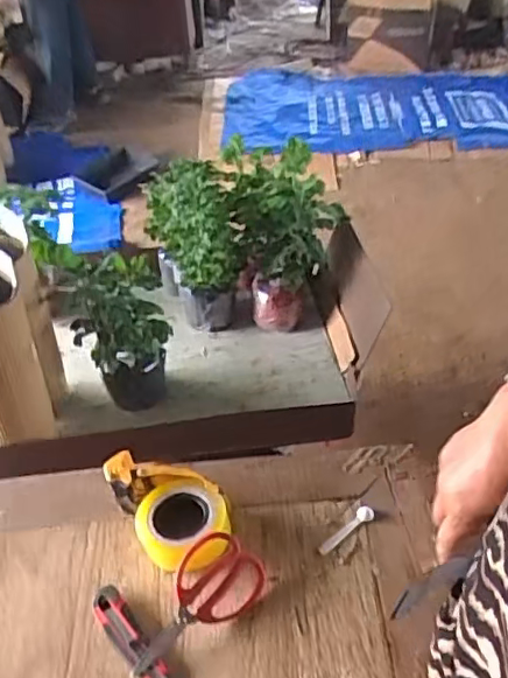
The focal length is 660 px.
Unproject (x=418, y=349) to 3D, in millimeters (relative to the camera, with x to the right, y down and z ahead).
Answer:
(510, 35, 2042)

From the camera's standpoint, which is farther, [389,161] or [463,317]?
[389,161]

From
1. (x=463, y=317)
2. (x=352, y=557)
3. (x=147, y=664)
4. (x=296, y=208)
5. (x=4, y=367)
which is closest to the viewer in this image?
(x=147, y=664)

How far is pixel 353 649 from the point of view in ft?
2.288

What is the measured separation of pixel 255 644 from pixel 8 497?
40.8cm

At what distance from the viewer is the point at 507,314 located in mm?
2161

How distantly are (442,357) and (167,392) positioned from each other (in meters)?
1.073

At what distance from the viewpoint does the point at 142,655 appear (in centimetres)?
69.9

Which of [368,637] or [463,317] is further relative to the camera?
[463,317]

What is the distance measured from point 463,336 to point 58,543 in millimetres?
1604

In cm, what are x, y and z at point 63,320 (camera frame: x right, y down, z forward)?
(-40.0, -3.2, 145.5)

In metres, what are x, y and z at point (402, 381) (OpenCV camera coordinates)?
(0.450, 0.128, 1.986)

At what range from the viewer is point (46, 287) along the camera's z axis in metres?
1.431

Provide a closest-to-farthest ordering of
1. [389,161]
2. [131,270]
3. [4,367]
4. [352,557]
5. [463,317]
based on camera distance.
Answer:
1. [352,557]
2. [4,367]
3. [131,270]
4. [463,317]
5. [389,161]

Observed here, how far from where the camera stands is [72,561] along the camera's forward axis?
0.809 meters

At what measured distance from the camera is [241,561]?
2.480 feet

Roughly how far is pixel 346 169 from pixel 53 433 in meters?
1.877

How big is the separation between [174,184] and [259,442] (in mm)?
518

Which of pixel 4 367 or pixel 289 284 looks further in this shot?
pixel 289 284

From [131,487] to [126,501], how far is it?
0.064ft

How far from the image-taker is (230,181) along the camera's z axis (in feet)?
4.798

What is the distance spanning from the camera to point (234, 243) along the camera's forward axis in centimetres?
135.7

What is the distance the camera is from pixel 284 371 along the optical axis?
4.459 feet
